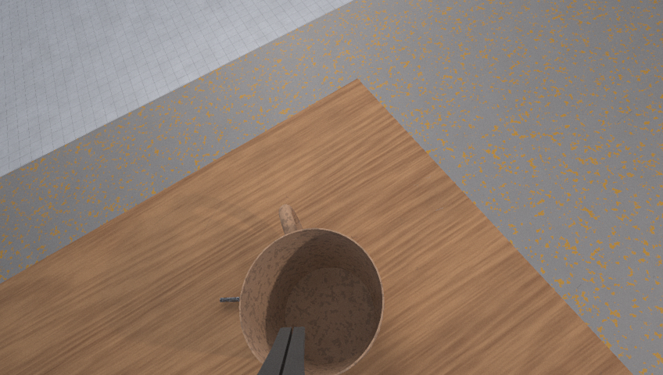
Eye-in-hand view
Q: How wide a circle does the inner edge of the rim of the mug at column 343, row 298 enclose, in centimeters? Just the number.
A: 9
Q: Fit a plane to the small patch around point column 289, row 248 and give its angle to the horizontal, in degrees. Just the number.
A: 87
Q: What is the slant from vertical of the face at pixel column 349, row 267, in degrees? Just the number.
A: 12
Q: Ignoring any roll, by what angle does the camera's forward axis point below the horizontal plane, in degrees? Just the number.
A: 62
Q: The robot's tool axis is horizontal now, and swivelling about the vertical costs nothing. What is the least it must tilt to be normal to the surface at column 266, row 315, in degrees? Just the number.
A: 7
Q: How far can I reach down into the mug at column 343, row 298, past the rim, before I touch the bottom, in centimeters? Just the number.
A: 7
